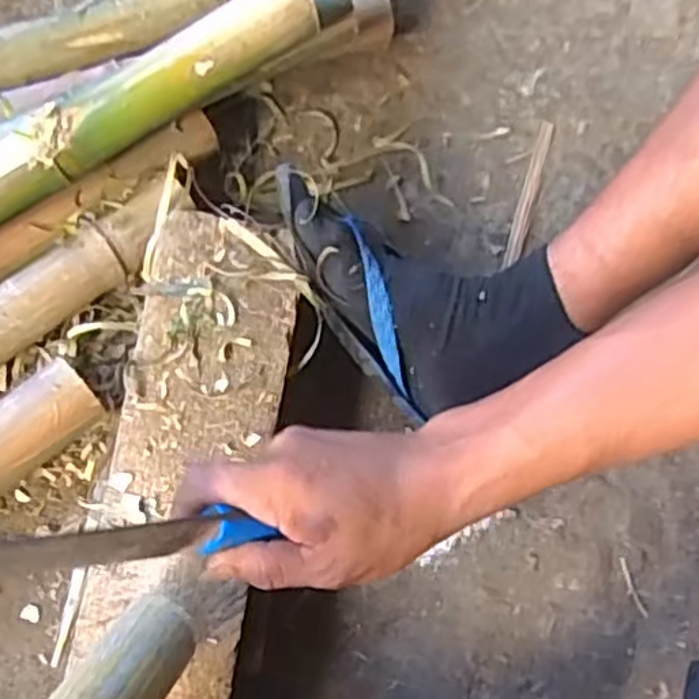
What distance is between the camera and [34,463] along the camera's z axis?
56.7 centimetres

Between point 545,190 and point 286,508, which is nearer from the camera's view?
point 286,508

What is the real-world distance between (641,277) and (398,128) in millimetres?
295

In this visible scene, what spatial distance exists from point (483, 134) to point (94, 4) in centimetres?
35.4

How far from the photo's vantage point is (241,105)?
0.736 m

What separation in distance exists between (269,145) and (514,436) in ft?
1.466

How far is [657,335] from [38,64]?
552 millimetres

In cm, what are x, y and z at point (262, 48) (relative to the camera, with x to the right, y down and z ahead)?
(-6.5, -20.8, 60.3)

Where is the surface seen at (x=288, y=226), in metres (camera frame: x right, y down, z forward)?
(-0.046, -0.085, 0.597)

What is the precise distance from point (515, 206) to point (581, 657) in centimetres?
38.3

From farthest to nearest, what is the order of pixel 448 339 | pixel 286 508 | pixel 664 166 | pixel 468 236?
pixel 468 236 → pixel 448 339 → pixel 664 166 → pixel 286 508

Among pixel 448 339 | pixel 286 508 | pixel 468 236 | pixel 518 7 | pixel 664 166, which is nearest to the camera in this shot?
pixel 286 508

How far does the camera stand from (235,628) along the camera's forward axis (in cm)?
49.7

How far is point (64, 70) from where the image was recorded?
0.695m

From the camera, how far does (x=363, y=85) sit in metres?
0.778

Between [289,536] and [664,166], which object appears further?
[664,166]

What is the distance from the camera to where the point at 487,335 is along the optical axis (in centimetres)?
59.5

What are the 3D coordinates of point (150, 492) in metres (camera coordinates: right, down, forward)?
(-0.132, 0.095, 0.517)

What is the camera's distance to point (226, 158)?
0.725 metres

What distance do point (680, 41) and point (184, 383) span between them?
582 mm

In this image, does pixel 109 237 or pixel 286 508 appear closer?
pixel 286 508

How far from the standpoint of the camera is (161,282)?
57.3 centimetres

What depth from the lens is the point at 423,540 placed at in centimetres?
37.4
